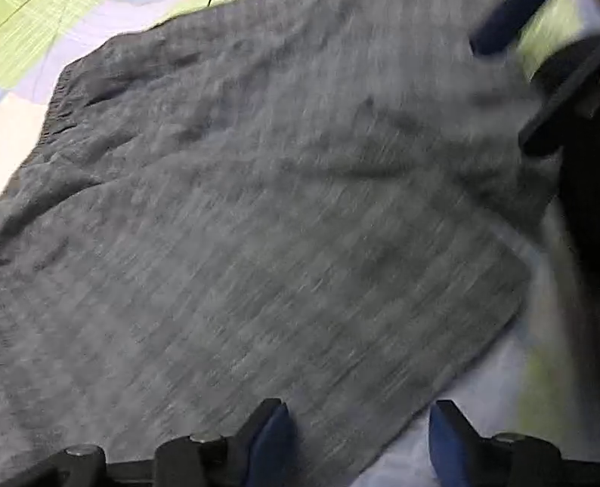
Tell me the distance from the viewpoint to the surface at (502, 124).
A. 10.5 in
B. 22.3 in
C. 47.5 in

A

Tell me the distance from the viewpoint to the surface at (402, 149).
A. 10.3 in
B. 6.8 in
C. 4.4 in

A

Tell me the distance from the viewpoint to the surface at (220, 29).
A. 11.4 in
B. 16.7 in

B

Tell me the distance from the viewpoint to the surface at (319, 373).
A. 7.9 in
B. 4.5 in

A

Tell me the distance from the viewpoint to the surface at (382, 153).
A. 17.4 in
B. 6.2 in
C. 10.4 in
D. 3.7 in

C

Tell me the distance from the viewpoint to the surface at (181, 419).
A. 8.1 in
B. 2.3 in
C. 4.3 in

A

